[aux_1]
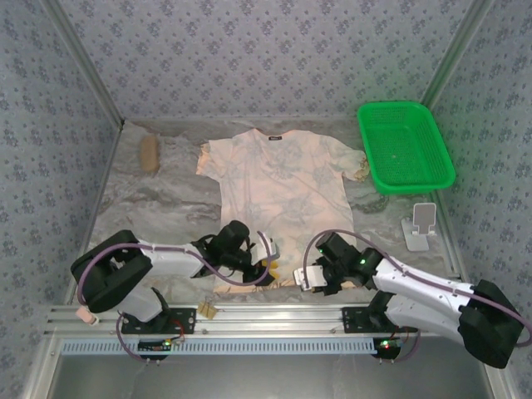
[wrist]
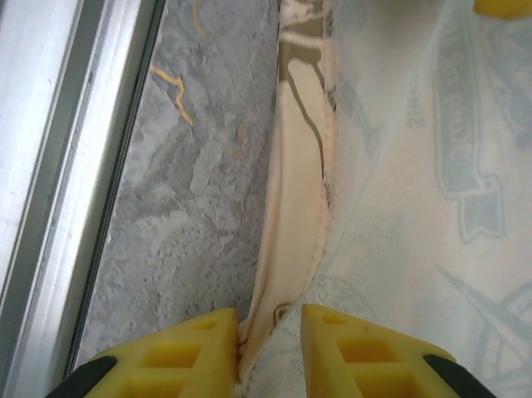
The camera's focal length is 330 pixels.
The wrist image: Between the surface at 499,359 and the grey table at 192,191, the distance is 5.3 in.
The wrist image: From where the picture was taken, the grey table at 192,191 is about 4.2 in away.
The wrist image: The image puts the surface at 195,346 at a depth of 2.8 in.
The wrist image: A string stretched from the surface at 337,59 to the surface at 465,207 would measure 2.9 in.
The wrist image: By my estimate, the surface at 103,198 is 4.1 in from the camera.
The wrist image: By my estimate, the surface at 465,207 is 4.9 in from the camera.
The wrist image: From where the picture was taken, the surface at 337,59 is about 4.4 in away.
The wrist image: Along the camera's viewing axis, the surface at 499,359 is 4.9 in out.
